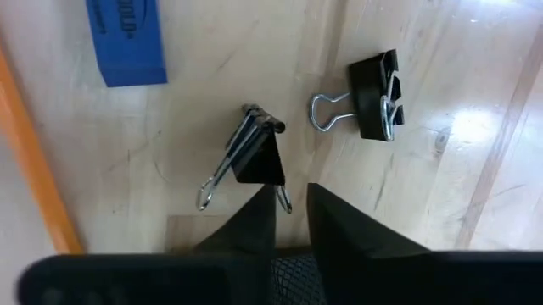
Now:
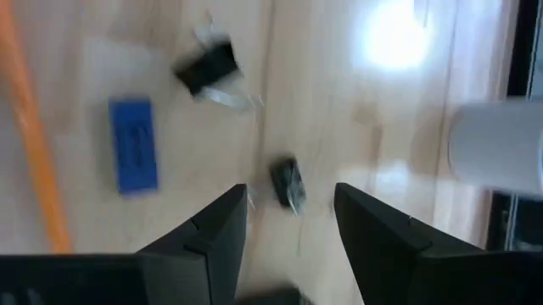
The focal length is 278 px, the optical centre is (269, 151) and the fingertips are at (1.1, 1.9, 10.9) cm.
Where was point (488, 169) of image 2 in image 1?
out of view
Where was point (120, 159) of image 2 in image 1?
[98, 20]
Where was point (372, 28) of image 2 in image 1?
out of view
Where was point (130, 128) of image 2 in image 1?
out of view
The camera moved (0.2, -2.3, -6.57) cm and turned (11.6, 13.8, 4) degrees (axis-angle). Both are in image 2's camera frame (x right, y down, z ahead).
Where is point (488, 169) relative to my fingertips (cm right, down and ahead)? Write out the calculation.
In image 1: out of view, so can't triangulate
Estimated depth ≈ 26.7 cm
Right of the camera ≈ 21.4 cm
Down from the camera ≈ 1.7 cm
Offset = (right, down, depth) - fingertips = (21.4, 1.7, 26.7) - (1.1, 1.9, 10.9) = (20.3, -0.2, 15.8) cm
Between the fingers? no
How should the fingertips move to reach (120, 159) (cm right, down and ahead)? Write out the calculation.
In image 1: (98, 20)
Lens distortion: small
Without the rotation = (98, 20) rotated by (-11.6, -13.8, -4) degrees = (-2, 81)
Disparity in x = -2 - 120 = -122 px
Pixels from centre = -2 - 269 = -271 px
Depth = (focal length × move right - pixels from centre × move ahead) / disparity = (278 × 0.2 - (-271) × (-6.57)) / (-122) = (55.6 - 1780.47) / (-122) = -1724.87 / (-122) = 14.1 cm
Right of the camera = (x - centre x) × depth / focal length = (120 - 269) × 14.1 / 278 = -7.6 cm
Down from the camera = (y - centre y) × depth / focal length = (159 - 151) × 14.1 / 278 = 0.4 cm
Offset = (right, down, depth) - fingertips = (-7.6, 0.4, 14.1) - (1.1, 1.9, 10.9) = (-8.7, -1.5, 3.2) cm
Between the fingers? no
